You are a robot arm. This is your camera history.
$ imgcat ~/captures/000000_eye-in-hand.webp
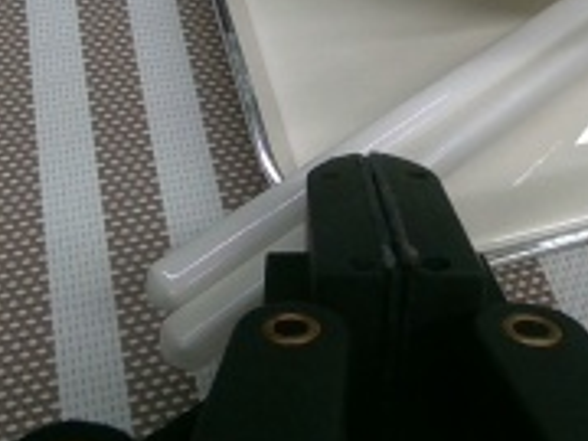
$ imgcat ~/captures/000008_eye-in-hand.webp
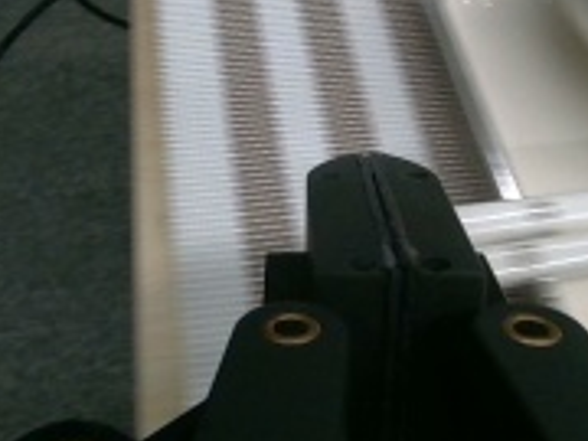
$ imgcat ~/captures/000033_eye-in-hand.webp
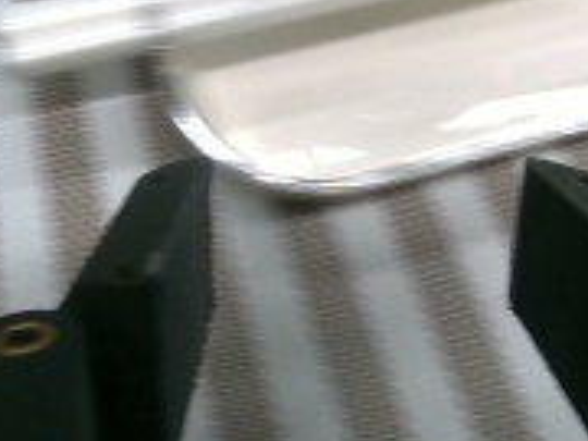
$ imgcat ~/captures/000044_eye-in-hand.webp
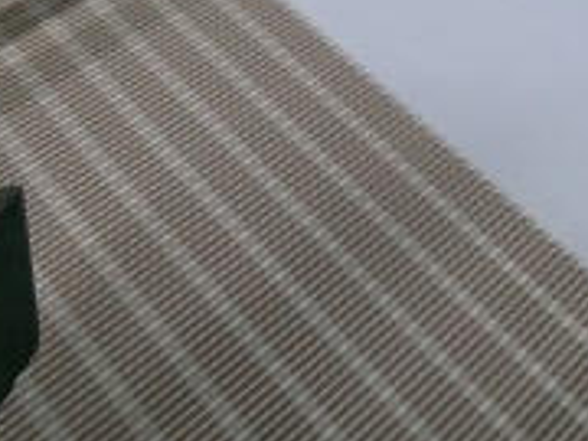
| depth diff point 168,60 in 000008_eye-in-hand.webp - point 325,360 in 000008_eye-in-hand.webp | 4 inches. |
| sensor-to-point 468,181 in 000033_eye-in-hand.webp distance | 6 inches. |
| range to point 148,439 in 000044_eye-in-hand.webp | 5 inches. |
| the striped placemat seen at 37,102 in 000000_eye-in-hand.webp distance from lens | 6 inches. |
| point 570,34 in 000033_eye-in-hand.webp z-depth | 7 inches. |
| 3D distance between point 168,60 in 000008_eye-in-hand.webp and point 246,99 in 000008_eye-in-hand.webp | 1 inch. |
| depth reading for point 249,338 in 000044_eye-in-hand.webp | 6 inches. |
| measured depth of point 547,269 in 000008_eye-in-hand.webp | 6 inches. |
